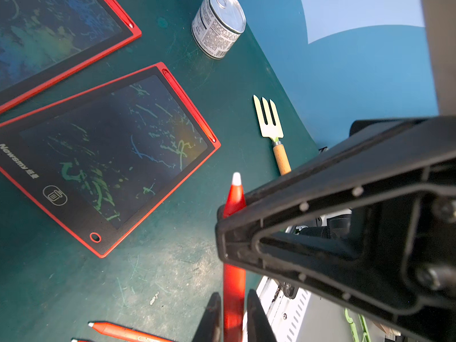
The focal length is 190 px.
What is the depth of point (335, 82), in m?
0.44
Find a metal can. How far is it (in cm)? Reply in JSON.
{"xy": [219, 27], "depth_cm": 29.4}
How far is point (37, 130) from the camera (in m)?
0.18
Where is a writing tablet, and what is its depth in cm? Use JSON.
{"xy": [97, 160], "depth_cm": 21.0}
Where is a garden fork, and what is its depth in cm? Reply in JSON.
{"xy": [269, 118], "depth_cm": 40.8}
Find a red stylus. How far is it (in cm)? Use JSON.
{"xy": [234, 201], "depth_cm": 7.9}
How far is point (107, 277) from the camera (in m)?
0.20
